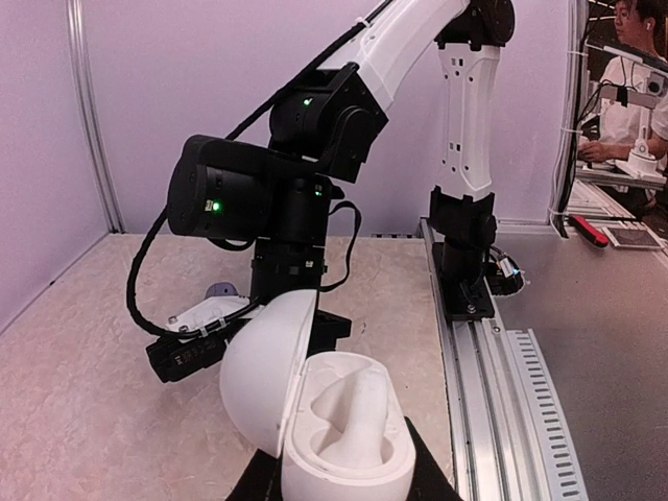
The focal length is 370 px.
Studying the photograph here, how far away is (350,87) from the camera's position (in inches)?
9.87

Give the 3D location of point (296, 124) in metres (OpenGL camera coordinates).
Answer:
(-0.028, 0.094, -0.262)

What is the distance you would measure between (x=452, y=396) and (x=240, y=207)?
29.1 cm

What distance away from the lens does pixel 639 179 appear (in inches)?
35.60

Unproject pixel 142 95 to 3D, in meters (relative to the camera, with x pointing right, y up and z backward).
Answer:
(-0.413, 0.334, -0.668)

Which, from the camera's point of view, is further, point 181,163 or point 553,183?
point 553,183

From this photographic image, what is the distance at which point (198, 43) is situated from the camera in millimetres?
609

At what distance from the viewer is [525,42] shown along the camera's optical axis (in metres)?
0.534

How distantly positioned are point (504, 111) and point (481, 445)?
1.871ft

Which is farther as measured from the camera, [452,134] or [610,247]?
[610,247]

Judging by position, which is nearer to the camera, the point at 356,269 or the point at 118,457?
the point at 118,457

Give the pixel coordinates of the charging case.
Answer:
(350, 444)

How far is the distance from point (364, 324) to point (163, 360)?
296 mm

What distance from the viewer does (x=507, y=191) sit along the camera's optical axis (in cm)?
68.4

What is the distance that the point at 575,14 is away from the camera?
474mm

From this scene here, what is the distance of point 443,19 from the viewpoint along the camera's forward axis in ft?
0.916

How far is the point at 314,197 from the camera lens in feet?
0.890

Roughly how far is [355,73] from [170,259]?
1.742 ft
